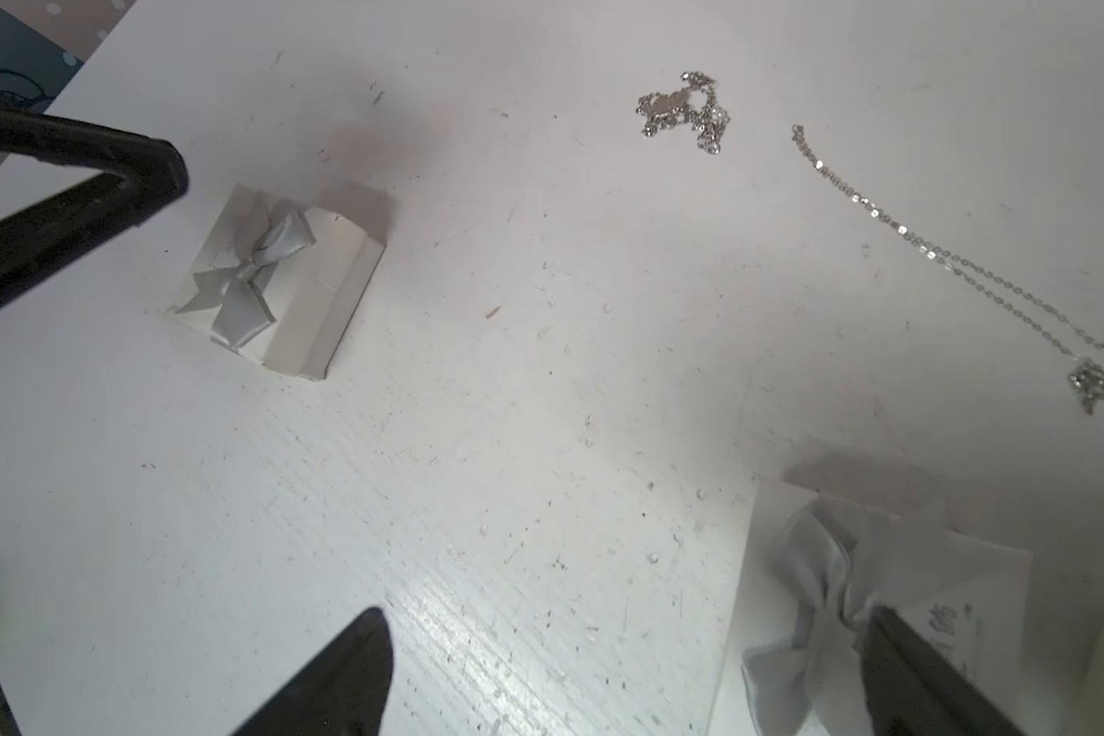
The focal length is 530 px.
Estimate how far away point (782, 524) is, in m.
0.159
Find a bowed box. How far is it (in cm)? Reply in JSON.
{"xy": [335, 259], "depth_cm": 26.5}
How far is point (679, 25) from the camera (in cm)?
27.0
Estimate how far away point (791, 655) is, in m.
0.148
